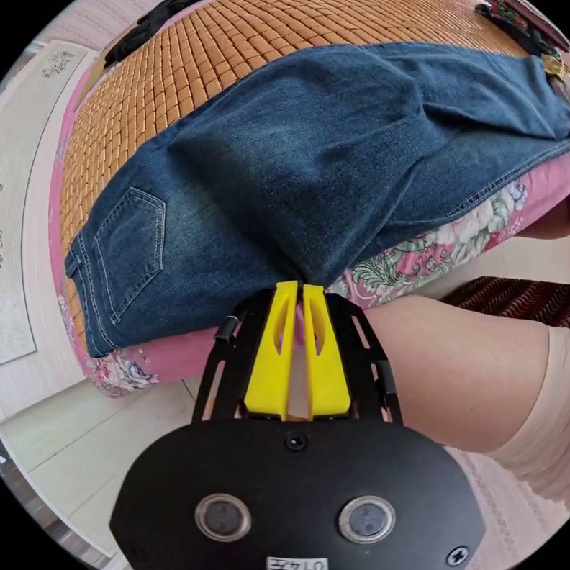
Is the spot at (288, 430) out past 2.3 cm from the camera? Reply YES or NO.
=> YES
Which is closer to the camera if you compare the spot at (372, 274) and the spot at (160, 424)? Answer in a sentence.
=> Of the spot at (372, 274) and the spot at (160, 424), nearest the camera position is the spot at (372, 274).
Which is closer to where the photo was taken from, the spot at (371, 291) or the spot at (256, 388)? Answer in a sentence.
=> Measured from the camera, the closer of the spot at (371, 291) and the spot at (256, 388) is the spot at (256, 388).
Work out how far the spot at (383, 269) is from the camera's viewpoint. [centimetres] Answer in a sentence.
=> Measured from the camera, the spot at (383, 269) is 17.7 cm away.
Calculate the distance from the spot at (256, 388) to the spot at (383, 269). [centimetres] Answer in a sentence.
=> The distance of the spot at (256, 388) from the spot at (383, 269) is about 16.0 cm.
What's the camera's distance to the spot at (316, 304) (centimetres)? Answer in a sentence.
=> The picture puts the spot at (316, 304) at a depth of 10.4 cm.
